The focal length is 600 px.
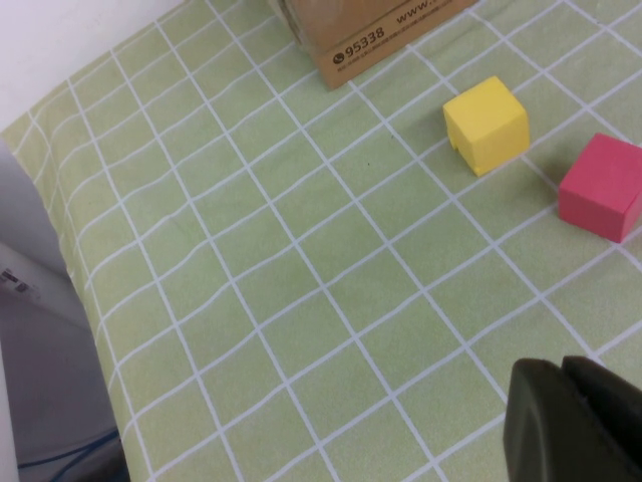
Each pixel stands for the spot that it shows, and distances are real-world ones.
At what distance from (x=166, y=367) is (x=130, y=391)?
0.027 metres

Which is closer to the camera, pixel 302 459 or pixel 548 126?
pixel 302 459

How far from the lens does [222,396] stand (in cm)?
35.7

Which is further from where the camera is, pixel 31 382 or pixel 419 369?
pixel 31 382

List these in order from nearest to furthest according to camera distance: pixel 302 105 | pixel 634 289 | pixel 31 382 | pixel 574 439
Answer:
pixel 574 439 < pixel 634 289 < pixel 302 105 < pixel 31 382

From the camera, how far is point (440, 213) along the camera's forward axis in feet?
1.195

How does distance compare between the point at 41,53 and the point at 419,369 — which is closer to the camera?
the point at 419,369

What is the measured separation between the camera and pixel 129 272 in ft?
1.389

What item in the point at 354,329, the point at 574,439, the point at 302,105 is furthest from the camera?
the point at 302,105

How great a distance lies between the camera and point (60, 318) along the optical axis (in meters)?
0.746

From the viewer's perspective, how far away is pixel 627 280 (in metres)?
0.311

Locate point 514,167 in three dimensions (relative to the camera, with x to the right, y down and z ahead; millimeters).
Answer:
(117, -49, 362)

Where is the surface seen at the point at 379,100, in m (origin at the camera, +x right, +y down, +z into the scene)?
(0.043, -0.102, 0.419)

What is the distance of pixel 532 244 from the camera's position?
13.25 inches

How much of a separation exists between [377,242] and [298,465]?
0.445 ft

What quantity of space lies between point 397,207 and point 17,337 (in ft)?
1.884

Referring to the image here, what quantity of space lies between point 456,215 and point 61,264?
517mm

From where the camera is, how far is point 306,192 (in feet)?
1.327

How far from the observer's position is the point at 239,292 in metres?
0.385

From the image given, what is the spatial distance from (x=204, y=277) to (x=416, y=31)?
0.224 meters

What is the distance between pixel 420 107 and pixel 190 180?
0.566 feet

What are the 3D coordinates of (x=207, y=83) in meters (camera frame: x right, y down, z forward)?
(-0.088, -0.133, 0.488)

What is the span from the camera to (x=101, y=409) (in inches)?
38.71
